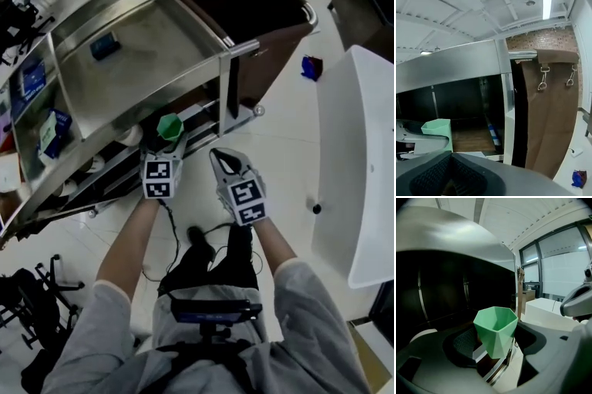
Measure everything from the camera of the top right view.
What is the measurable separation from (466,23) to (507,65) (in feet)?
10.208

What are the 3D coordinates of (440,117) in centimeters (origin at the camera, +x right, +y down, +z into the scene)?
(-38.0, 14.2, 59.7)

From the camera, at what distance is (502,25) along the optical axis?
8.789 feet

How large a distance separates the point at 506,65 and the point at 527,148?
0.839 ft

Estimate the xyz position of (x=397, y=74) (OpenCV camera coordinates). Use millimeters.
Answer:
(-231, -68, 151)

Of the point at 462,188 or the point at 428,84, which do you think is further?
the point at 428,84

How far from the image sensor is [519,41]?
3.113 meters

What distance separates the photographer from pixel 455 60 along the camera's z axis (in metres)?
0.189

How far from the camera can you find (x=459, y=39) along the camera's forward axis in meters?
3.147

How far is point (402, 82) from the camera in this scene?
158mm

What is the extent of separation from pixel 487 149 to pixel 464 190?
0.785 feet

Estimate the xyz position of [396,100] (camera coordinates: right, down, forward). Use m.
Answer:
(-0.764, 0.005, 0.493)

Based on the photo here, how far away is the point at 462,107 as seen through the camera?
62.8 cm

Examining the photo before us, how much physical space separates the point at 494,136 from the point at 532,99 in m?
0.208

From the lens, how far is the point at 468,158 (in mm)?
85

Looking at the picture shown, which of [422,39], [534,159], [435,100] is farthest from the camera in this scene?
[422,39]

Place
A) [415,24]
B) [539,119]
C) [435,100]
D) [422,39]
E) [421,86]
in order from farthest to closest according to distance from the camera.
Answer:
[422,39] → [415,24] → [435,100] → [539,119] → [421,86]

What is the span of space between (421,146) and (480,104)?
54.2 cm

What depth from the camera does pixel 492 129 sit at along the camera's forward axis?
1.426 ft

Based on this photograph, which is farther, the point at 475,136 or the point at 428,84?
the point at 475,136

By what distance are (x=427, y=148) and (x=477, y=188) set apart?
0.117 meters

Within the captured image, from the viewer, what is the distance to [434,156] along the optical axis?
7.3 centimetres

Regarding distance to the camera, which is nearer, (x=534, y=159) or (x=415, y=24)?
(x=534, y=159)
